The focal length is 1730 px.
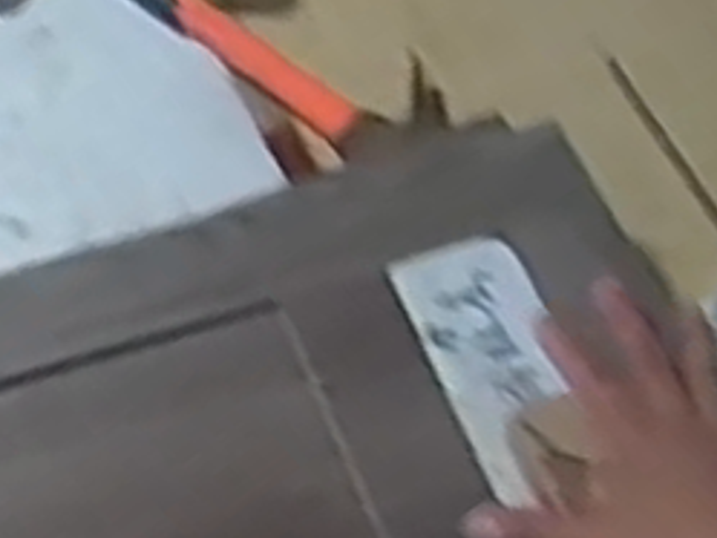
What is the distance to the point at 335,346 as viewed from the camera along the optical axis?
72.7 cm

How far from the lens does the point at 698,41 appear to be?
0.917m

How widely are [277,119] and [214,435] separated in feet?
0.770

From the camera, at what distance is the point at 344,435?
2.318 ft

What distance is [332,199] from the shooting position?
782mm

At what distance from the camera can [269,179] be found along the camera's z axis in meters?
0.858

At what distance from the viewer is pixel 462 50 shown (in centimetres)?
91.0

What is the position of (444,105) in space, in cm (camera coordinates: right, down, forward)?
(4.5, -8.6, 90.6)

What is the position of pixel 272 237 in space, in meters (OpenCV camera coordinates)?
(-0.038, -0.014, 0.762)

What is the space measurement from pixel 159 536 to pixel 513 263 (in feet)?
0.655

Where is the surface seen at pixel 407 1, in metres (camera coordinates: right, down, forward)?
(0.026, -0.143, 0.922)

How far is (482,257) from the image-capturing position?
2.480 ft

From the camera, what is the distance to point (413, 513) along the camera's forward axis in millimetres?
688

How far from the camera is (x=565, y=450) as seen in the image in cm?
68.9

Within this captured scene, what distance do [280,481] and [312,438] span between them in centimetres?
2.4

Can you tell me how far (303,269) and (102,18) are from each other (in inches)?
9.24
